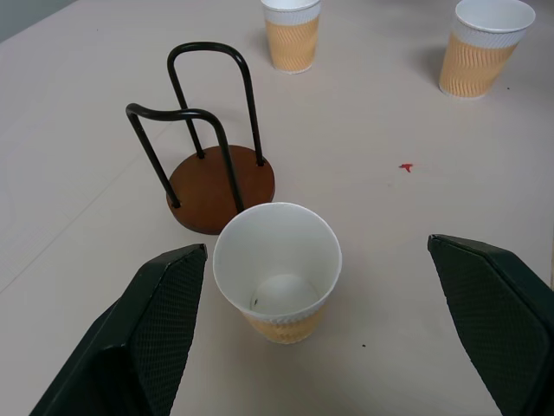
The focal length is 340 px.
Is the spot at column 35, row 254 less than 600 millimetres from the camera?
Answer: yes
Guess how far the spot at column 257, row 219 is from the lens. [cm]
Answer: 21.0 centimetres
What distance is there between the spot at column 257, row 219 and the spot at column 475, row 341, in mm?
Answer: 145 millimetres
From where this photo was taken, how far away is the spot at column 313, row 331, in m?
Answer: 0.238 metres
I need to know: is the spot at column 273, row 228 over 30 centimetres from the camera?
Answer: no
